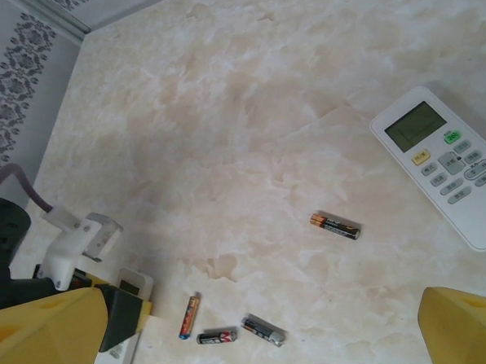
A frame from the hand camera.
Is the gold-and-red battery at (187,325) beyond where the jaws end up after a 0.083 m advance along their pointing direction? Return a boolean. True
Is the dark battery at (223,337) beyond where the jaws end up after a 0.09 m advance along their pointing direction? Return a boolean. True
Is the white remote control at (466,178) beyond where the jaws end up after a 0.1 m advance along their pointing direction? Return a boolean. True
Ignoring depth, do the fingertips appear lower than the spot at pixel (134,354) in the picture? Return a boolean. False
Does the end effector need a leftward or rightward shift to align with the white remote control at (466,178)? right
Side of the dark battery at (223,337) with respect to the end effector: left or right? left
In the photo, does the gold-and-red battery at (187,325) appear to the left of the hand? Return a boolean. True
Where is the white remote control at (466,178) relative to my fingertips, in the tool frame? 0.145 m to the right, 0.022 m down, 0.133 m forward
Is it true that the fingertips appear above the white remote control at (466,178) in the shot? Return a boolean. False
